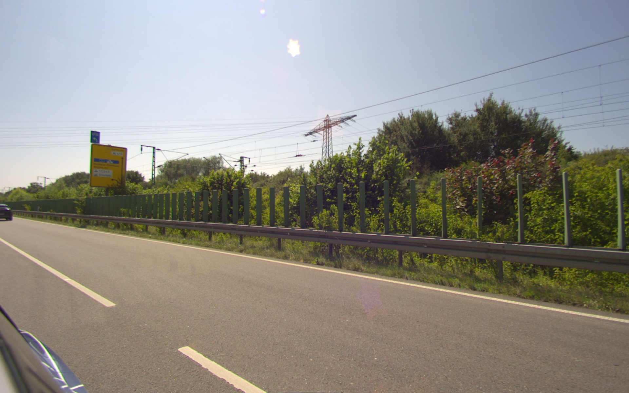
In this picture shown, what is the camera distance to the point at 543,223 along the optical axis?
25.1 feet

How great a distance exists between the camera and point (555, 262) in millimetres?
5195

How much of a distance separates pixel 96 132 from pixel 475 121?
37.8 metres

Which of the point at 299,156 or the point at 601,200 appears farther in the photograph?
the point at 299,156

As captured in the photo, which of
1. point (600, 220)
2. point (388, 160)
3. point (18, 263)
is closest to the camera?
point (600, 220)

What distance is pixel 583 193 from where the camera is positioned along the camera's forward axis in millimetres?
7797

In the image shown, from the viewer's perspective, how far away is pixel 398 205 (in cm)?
1032

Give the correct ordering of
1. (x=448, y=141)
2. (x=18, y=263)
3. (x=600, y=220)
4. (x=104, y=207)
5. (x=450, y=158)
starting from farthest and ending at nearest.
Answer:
(x=450, y=158)
(x=448, y=141)
(x=104, y=207)
(x=18, y=263)
(x=600, y=220)

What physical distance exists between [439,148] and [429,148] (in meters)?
1.46

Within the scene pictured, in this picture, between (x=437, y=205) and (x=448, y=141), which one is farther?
(x=448, y=141)

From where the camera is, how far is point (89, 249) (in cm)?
1080

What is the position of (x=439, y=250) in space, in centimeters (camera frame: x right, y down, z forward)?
(255, 105, 641)

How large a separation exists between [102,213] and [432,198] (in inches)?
805

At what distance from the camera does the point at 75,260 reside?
8.63 m

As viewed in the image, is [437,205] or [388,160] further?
[388,160]

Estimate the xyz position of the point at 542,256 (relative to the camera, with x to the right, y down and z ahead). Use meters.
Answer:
(3.80, 0.97, 5.33)

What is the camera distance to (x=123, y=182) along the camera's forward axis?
85.1 feet

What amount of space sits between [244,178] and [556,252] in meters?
15.7

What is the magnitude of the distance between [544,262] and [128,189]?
90.0 feet

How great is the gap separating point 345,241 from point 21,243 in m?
13.5

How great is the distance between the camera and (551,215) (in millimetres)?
7633

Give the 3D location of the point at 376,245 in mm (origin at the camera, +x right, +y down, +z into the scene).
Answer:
(1490, 1071, 7238)

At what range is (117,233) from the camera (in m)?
17.1
